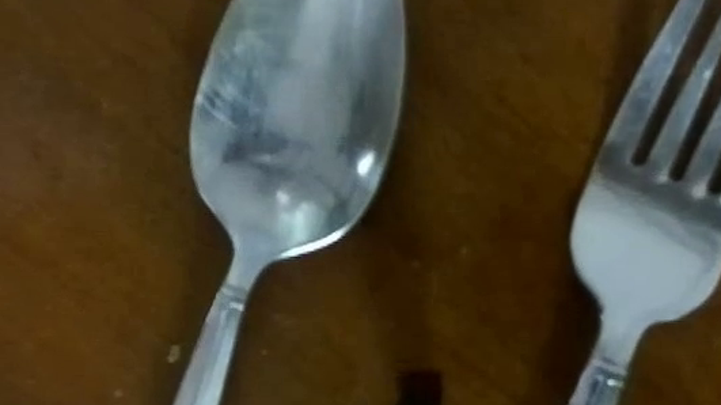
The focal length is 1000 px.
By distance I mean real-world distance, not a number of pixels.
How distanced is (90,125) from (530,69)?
0.077 m

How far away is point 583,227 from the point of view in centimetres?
16.9

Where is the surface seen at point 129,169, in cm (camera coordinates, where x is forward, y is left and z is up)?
(17.9, 4.0, 0.5)

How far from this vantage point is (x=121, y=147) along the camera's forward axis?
0.180 m

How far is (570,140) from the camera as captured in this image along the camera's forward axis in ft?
0.567

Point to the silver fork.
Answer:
[649,239]

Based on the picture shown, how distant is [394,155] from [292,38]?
2.7 cm

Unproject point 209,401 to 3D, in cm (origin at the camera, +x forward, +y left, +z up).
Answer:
(17.4, 2.6, -3.5)

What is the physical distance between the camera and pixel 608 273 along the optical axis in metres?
0.167

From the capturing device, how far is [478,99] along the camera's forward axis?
0.573ft

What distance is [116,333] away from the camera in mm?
178

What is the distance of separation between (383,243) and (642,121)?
0.163 feet

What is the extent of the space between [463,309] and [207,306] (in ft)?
0.148

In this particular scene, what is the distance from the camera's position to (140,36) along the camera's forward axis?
0.180 meters

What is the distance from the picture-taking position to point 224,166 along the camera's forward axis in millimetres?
168
